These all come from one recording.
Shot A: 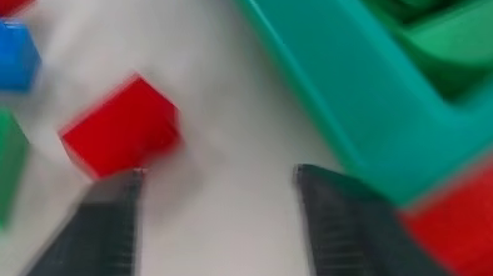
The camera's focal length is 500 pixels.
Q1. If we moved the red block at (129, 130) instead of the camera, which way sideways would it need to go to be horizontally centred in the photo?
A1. right

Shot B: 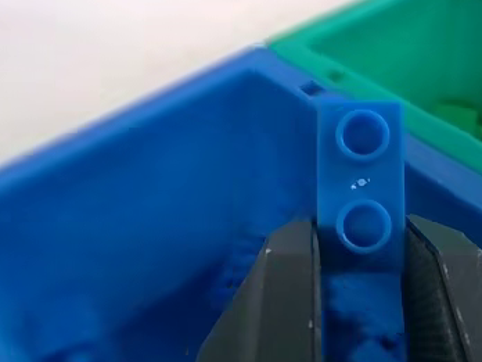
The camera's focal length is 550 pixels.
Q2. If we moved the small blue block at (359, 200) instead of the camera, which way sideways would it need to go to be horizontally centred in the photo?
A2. left

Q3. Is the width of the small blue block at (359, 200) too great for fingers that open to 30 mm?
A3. nope

